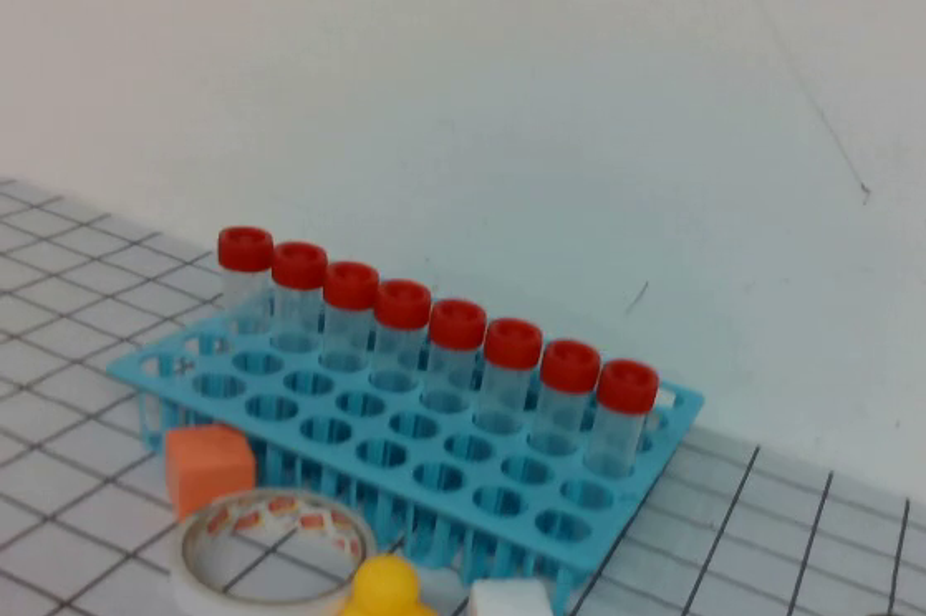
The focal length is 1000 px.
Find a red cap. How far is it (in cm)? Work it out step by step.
Pixel: (244, 247)
Endpoints: (217, 250), (272, 250)
Size in the image = 272 - 217 = 55 px
Actual size ≈ 2.6 cm
Depth = focal length * actual size / size in the image = 1000 * 2.6 / 55 = 47.3 cm
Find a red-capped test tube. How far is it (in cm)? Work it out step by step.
Pixel: (626, 388)
Endpoints: (605, 476), (634, 362)
Size in the image = sqrt((634 - 605)^2 + (476 - 362)^2) = 118 px
Actual size ≈ 5.7 cm
Depth = focal length * actual size / size in the image = 1000 * 5.7 / 118 = 48.3 cm
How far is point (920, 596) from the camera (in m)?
0.523
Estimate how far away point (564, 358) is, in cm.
46.2
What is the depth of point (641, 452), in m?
0.502
